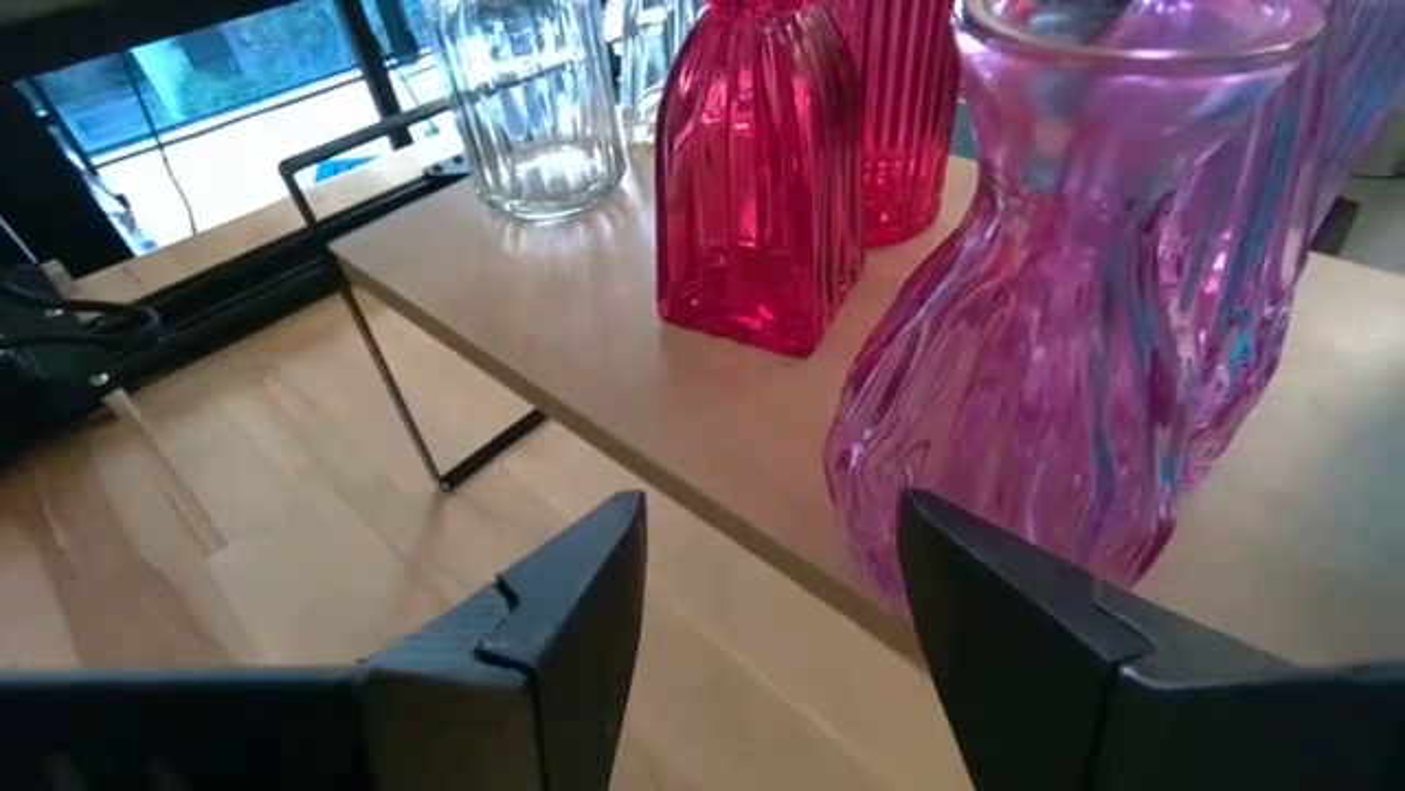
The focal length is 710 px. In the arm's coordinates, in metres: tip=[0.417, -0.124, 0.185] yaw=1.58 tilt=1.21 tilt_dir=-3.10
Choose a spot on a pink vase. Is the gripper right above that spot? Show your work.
Pink vase: at (1098, 328)
Spot straight below the gripper: below the picture
Gap right in the picture ≈ 0.050 m
Gap up in the picture ≈ 0.019 m
Picture right, in the arm's axes = (cos(yaw), sin(yaw)) = (cos(1.58), sin(1.58)) = (-0.009, 1.000)
Picture up, in the arm's axes = (-sin(yaw), cos(yaw)) = (-1.000, -0.009)
Move = gap right * picture right + gap up * picture up = 0.050 * (-0.009, 1.000) + 0.019 * (-1.000, -0.009) = (-0.019, 0.050) m
Goal = tip + move = (0.417, -0.124) + (-0.019, 0.050) = (0.398, -0.074) m
Distance to move = sqrt((-0.019)^2 + 0.050^2) = 0.053 m
Lined up (within 0.02 m)? 0.053 >= 0.02, so no
